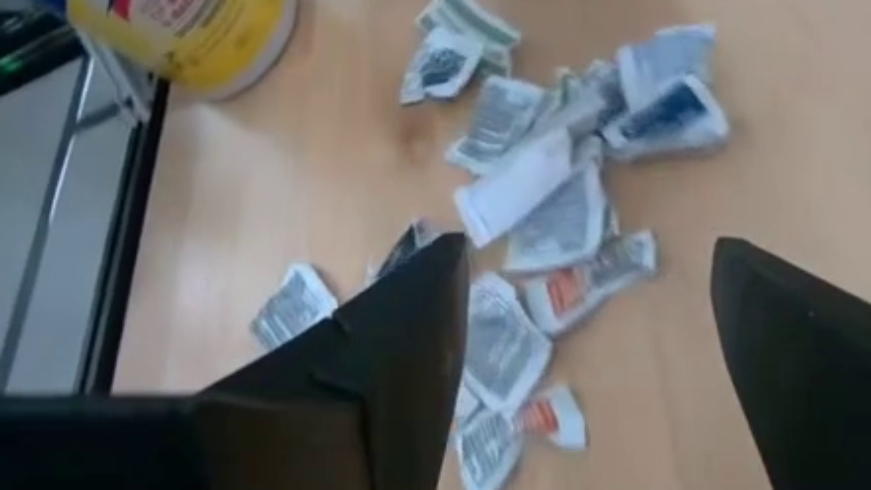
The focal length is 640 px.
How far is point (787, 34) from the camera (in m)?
0.288
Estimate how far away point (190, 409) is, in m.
0.036
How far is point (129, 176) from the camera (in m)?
0.456
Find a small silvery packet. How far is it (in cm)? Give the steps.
Location: (301, 305)
Opposite edges: (252, 332), (323, 282)
Span in the image = √((323 - 252)² + (332 - 282)²) = 87 px
Real span ≈ 4.6 cm
Depth = focal length × real span / span in the image = 640 × 4.6 / 87 = 33.8 cm
